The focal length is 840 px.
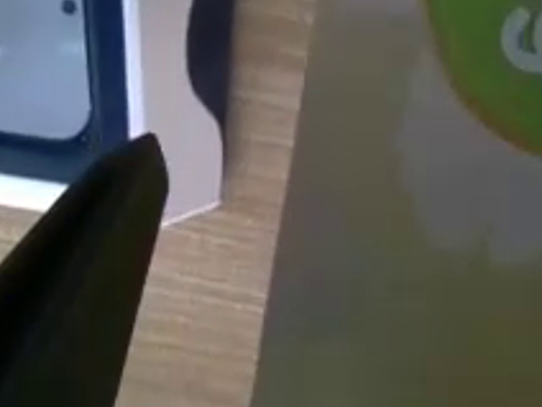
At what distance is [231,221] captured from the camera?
10.86 inches

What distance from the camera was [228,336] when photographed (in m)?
0.288

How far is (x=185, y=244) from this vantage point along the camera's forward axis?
0.929 ft

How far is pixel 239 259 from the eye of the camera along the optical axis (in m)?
0.279

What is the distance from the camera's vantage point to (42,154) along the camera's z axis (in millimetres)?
229
